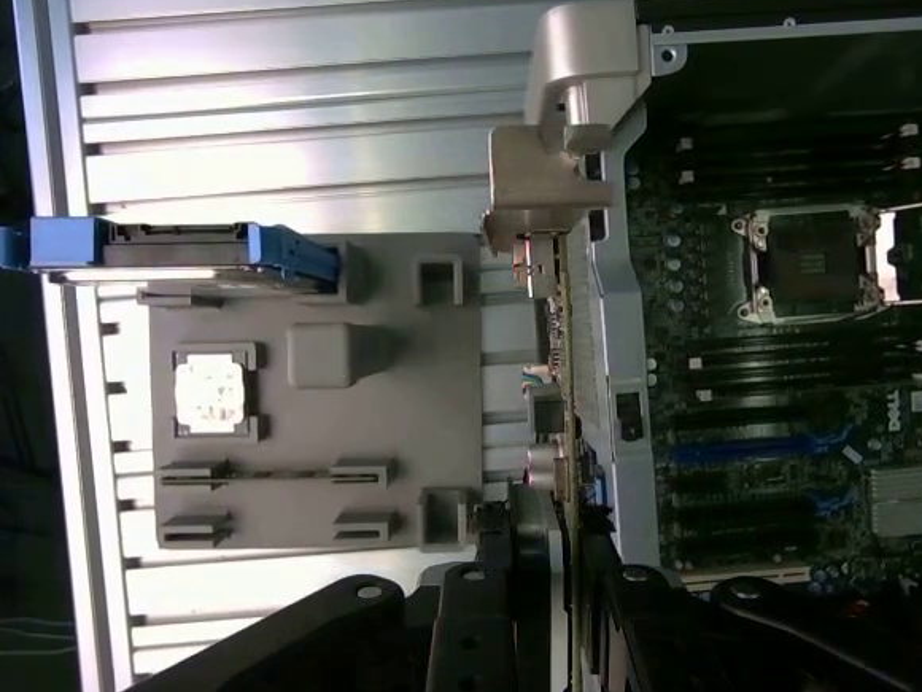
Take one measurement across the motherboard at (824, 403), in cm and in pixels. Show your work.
Actual size ~ 30.4 cm
Edge pixels: (821, 122), (827, 592)
Size in pixels = sqrt((827 - 821)**2 + (592 - 122)**2) = 470 px
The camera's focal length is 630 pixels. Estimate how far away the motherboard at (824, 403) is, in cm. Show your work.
Distance from the camera = focal length * actual size / size in pixels = 630 * 30.4 / 470 = 40.7 cm
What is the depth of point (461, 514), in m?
0.384
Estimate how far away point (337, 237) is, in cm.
41.2
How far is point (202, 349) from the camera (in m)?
0.399
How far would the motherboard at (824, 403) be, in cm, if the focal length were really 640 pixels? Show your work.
Distance from the camera = focal length * actual size / size in pixels = 640 * 30.4 / 470 = 41.4 cm
